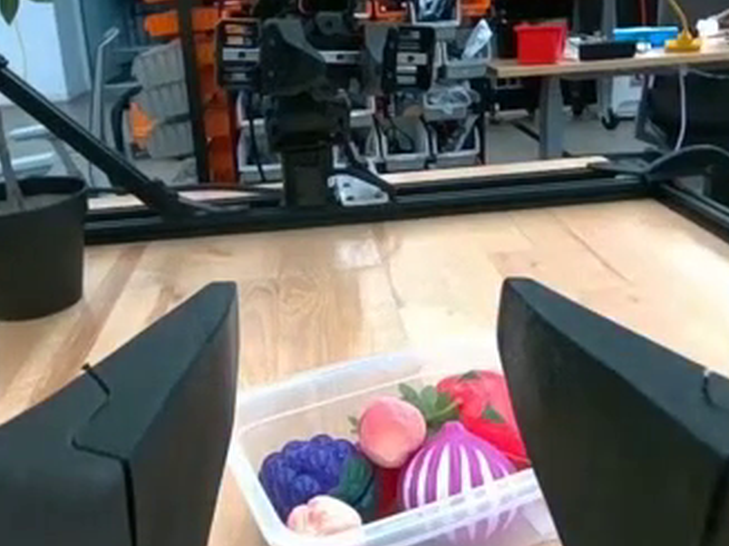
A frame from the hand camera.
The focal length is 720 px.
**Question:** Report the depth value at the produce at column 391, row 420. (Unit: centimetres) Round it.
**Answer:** around 32 centimetres

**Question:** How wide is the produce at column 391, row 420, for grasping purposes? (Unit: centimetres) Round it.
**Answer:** around 3 centimetres

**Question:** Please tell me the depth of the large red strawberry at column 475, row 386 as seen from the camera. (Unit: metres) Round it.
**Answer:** around 0.35 metres

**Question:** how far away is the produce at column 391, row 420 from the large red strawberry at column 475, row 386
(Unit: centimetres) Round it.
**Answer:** around 6 centimetres

